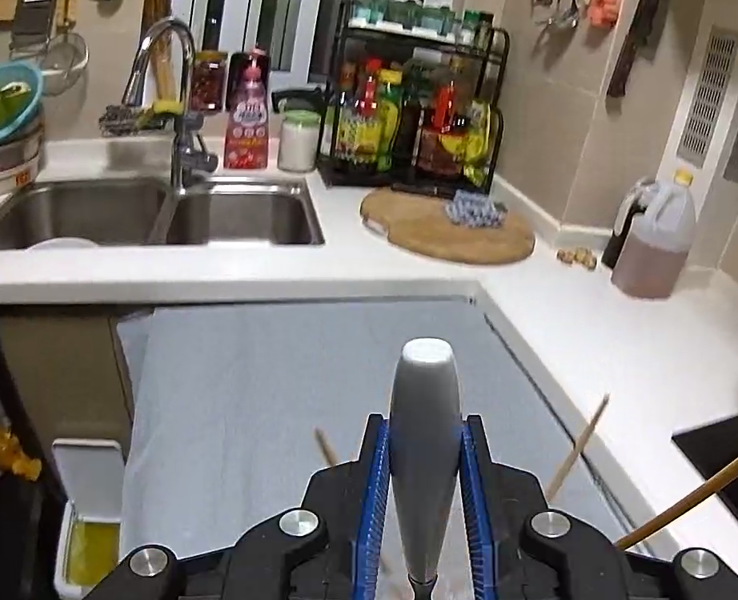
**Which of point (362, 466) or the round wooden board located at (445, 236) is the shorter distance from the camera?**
Point (362, 466).

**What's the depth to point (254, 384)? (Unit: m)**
0.581 m.

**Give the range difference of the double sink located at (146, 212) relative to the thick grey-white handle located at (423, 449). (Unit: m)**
0.921 m.

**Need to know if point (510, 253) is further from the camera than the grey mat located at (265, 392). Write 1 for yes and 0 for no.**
1

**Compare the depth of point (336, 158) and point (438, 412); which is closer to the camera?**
Point (438, 412).

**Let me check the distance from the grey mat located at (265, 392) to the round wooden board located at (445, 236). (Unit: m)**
0.462 m.

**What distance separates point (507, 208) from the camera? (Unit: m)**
1.086 m.

